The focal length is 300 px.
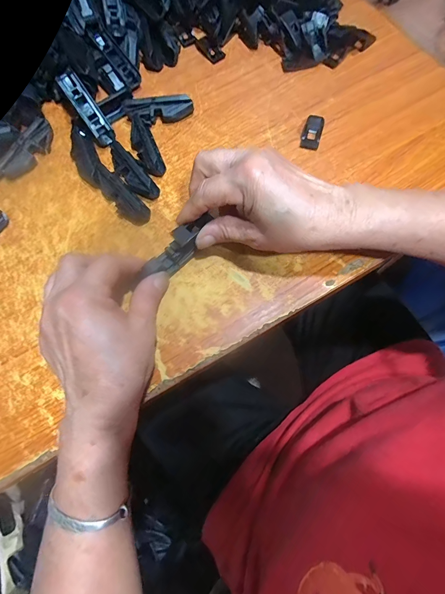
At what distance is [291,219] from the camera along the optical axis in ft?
0.705

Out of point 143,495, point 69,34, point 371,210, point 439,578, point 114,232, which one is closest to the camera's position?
point 439,578

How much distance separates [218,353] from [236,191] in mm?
130

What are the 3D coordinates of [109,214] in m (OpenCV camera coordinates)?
(-0.114, -0.083, 0.304)

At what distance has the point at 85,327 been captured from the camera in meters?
0.196

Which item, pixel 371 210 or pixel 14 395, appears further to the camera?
pixel 14 395

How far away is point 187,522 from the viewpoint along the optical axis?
0.571m

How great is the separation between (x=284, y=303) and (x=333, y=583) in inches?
7.19

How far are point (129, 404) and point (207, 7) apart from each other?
450 mm

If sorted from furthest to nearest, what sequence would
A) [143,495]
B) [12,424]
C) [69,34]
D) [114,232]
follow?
[143,495] → [69,34] → [114,232] → [12,424]

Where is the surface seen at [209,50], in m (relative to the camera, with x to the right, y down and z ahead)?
(-0.016, -0.299, 0.365)

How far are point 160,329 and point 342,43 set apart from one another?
39.0 centimetres

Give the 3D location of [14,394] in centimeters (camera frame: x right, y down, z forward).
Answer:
(-17.5, 8.2, 25.4)

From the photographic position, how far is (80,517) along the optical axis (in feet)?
0.603

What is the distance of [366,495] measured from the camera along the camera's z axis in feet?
0.660

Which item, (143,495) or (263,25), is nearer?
(263,25)

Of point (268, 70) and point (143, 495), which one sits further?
point (143, 495)

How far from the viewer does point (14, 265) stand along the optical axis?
0.957ft

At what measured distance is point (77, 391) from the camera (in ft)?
0.645

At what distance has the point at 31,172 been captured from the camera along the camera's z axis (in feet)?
1.062

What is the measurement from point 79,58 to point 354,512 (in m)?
0.482

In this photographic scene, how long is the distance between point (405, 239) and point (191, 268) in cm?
17.5

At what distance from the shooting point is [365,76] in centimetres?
34.5
